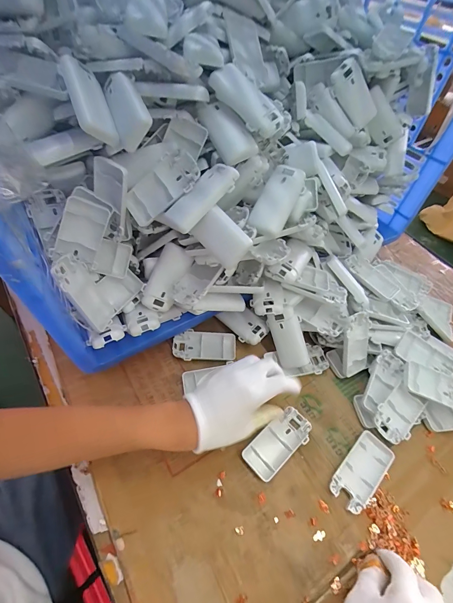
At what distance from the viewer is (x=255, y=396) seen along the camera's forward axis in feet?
1.104

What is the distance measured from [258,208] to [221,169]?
0.066m

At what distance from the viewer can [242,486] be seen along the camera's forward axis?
369 mm

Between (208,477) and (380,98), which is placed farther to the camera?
(380,98)

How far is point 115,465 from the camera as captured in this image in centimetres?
37.4

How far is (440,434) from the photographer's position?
1.370ft

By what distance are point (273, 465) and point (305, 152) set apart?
0.401 metres

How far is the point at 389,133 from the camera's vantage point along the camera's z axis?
495 mm

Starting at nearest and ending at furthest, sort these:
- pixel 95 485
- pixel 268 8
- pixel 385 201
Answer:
1. pixel 95 485
2. pixel 268 8
3. pixel 385 201

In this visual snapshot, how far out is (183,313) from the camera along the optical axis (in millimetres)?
448

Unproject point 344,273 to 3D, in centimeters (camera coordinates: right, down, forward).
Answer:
(17.5, -4.1, 44.4)

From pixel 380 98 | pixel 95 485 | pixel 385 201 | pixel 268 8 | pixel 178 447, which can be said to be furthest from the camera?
pixel 385 201

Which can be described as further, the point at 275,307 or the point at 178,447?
the point at 275,307

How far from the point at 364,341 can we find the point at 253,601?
1.092 feet

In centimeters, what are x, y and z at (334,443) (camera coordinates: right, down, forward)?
(14.5, 19.1, 40.4)

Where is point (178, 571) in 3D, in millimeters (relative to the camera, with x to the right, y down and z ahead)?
(-51, 288, 319)

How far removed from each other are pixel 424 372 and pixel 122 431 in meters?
0.405

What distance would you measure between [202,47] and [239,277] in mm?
267

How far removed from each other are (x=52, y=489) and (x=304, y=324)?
45.5cm

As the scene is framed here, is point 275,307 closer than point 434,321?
Yes

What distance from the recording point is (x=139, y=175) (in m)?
0.347

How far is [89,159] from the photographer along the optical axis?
0.368 m

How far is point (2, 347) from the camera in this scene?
1292 mm
